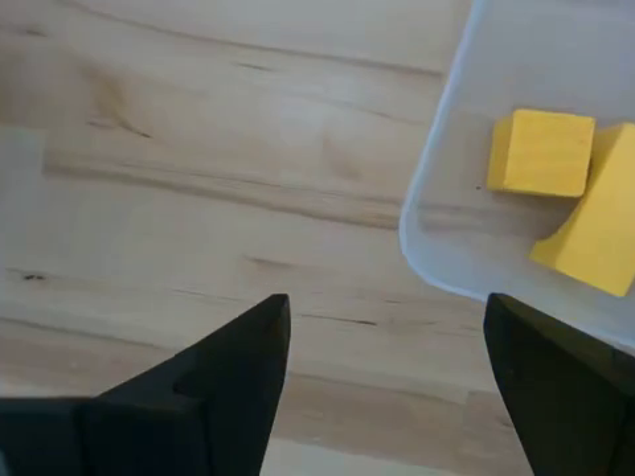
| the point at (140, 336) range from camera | 221 mm |
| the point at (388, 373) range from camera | 201 mm |
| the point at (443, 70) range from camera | 184 mm |
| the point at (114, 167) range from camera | 215 mm |
